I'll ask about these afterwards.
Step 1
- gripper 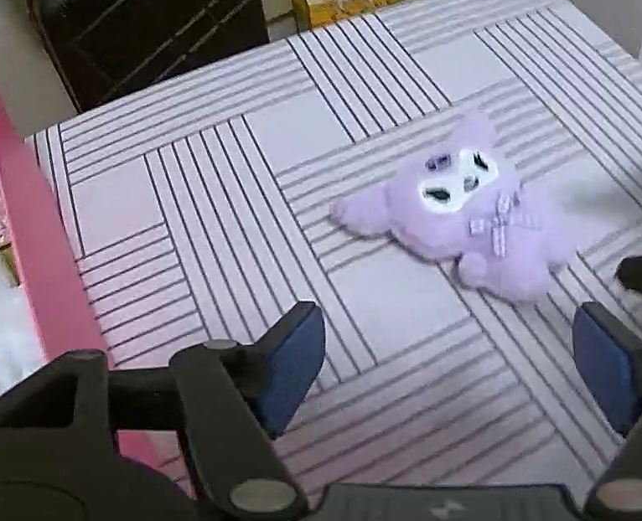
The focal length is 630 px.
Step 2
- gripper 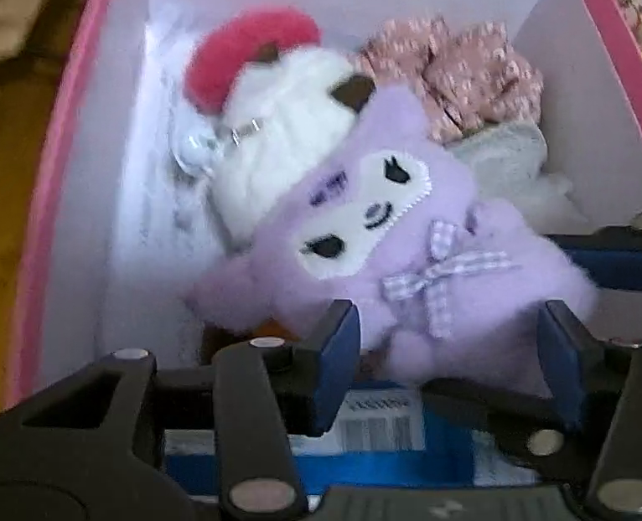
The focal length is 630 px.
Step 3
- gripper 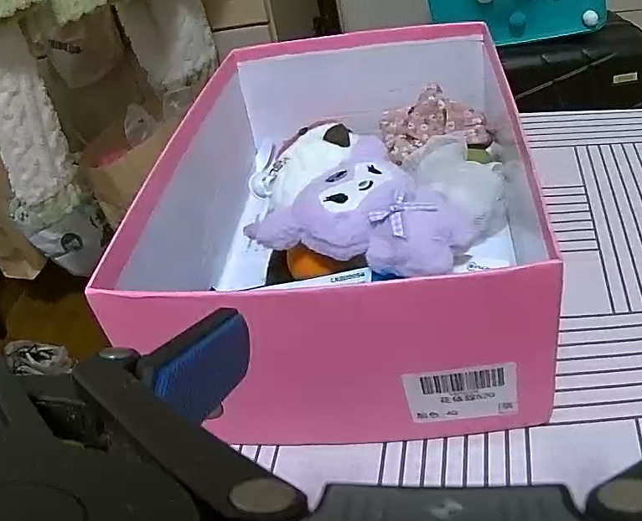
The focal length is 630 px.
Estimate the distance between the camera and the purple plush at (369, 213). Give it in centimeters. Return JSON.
{"result_cm": 33.1}
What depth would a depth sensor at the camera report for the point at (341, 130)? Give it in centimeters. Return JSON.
{"result_cm": 39.8}
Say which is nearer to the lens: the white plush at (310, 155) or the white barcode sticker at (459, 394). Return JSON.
{"result": "white barcode sticker"}
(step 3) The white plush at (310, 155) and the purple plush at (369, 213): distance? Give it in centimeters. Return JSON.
{"result_cm": 8.2}
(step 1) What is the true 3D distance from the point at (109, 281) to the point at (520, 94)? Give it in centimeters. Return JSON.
{"result_cm": 28.0}
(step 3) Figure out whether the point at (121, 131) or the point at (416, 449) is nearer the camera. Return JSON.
{"result": "point at (416, 449)"}
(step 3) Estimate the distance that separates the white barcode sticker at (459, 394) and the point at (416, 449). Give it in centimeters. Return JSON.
{"result_cm": 4.5}
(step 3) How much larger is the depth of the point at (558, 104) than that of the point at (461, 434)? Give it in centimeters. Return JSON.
{"result_cm": 66.0}
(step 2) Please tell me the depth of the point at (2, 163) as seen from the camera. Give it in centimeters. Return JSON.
{"result_cm": 96.1}
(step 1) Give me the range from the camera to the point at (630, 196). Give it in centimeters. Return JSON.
{"result_cm": 33.1}
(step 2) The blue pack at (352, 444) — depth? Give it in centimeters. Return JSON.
{"result_cm": 19.7}
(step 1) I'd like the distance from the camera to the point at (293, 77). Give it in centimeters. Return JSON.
{"result_cm": 41.2}
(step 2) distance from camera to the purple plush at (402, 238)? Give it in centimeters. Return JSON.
{"result_cm": 16.7}
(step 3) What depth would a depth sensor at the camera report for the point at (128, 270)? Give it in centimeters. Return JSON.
{"result_cm": 29.5}
